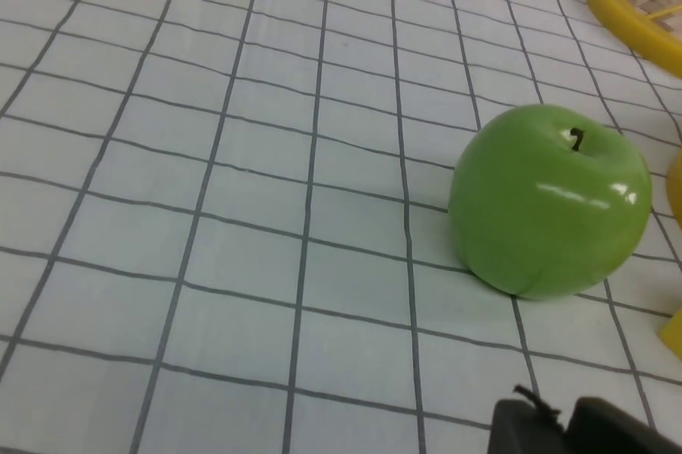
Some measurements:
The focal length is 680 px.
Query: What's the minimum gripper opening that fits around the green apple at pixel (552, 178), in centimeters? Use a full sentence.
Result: A grasp on the green apple at pixel (552, 178) requires a jaw opening of about 7.7 cm.
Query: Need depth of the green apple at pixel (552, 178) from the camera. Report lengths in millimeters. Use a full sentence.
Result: The distance from the camera to the green apple at pixel (552, 178) is 259 mm.
